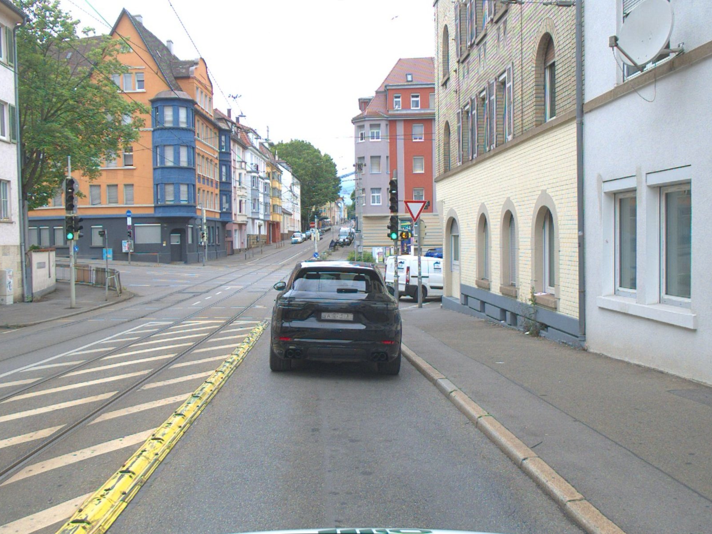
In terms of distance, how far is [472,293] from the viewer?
2108cm

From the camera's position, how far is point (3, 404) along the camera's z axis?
8.15 meters

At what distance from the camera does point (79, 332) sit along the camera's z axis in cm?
1728

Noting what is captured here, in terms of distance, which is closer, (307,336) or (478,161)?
(307,336)

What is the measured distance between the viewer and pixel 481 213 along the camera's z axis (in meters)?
20.0

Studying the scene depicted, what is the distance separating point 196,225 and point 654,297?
5982 cm

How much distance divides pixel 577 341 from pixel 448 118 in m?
13.6

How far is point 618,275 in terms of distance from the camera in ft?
36.7

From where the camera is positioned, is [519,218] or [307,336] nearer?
[307,336]

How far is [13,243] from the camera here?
27891 mm

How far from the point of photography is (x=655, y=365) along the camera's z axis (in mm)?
9883

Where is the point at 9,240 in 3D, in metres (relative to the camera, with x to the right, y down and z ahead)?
(-13.46, -0.98, 27.58)

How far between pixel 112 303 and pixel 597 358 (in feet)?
69.2

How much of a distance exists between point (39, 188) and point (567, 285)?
115ft

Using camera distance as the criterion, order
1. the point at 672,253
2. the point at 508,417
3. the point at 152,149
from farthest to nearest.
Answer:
1. the point at 152,149
2. the point at 672,253
3. the point at 508,417

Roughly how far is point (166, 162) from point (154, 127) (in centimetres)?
338

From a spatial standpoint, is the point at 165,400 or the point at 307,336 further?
the point at 307,336

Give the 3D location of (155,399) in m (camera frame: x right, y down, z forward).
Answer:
(-2.38, 1.50, 8.48)

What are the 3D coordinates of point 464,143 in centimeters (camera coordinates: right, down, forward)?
(332, -360, 2206)

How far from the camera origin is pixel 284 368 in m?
10.6

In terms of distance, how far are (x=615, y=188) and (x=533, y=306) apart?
4379 millimetres

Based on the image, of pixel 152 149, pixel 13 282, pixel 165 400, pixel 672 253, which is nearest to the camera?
pixel 165 400

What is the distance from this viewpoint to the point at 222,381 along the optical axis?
9617 millimetres
